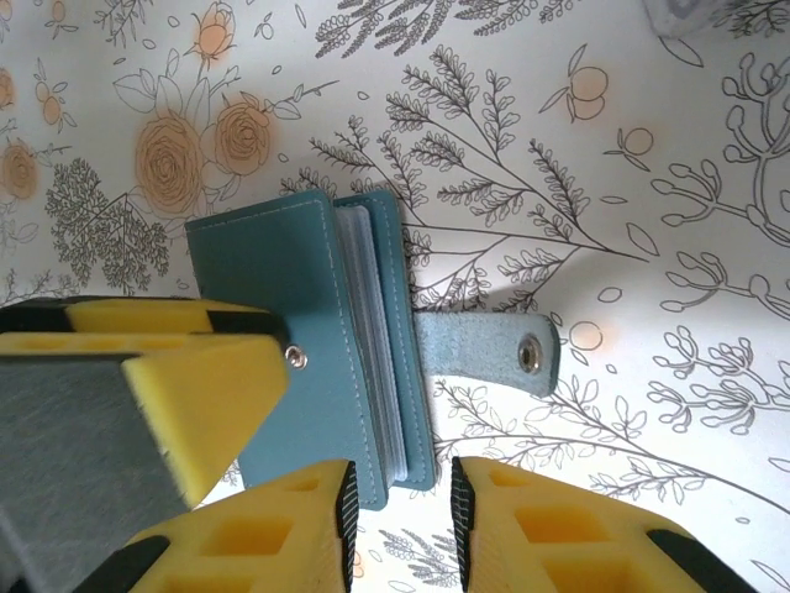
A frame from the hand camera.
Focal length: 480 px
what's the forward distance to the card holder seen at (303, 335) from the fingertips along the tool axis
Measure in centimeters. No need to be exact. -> About 7 cm, forward only.
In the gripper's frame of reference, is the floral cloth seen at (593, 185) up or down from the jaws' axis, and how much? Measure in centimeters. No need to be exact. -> It's 4 cm up in the gripper's frame.
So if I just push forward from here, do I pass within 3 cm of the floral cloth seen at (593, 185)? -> no
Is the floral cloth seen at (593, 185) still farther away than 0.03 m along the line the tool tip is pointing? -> yes
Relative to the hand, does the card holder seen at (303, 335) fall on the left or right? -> Left, no doubt.
